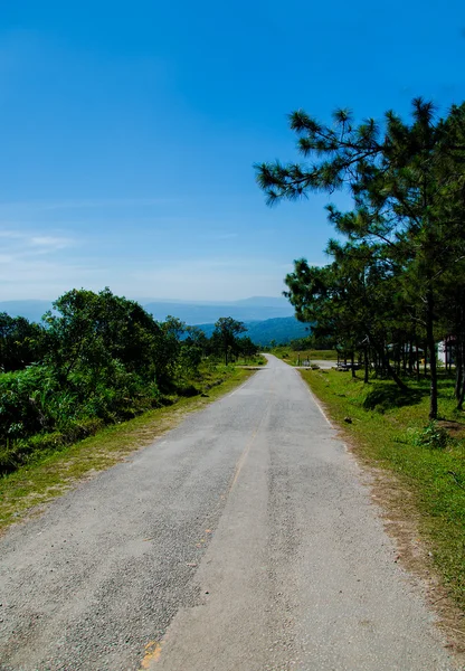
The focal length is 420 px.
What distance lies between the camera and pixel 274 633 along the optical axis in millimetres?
3404

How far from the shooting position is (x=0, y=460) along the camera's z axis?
8383mm

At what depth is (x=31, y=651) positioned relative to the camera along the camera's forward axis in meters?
3.21

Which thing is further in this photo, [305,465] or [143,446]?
[143,446]

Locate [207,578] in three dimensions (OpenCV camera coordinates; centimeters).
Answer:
(-25, 245, 425)

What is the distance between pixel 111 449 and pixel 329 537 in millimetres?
6402

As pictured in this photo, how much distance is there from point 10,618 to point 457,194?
8.38 metres

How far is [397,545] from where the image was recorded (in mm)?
4984

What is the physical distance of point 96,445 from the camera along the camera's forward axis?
413 inches

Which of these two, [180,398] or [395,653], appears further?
[180,398]

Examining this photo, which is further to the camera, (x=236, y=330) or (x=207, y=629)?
(x=236, y=330)

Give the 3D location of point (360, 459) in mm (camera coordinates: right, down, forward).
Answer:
(2827, 2729, 9320)

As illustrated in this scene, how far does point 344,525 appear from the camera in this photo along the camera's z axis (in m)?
5.60

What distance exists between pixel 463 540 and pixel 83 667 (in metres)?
4.28

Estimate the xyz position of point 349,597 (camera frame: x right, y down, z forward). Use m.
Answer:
(1.08, 2.42, 3.90)

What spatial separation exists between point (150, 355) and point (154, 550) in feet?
58.5

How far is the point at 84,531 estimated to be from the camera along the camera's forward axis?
533cm

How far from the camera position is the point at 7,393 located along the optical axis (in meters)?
11.3

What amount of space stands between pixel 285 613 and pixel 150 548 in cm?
184

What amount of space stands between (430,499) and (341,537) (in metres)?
2.13

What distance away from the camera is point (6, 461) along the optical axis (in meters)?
8.42

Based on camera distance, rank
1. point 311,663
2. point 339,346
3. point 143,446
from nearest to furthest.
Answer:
point 311,663 → point 143,446 → point 339,346

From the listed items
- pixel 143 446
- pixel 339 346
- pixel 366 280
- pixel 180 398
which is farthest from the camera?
pixel 339 346
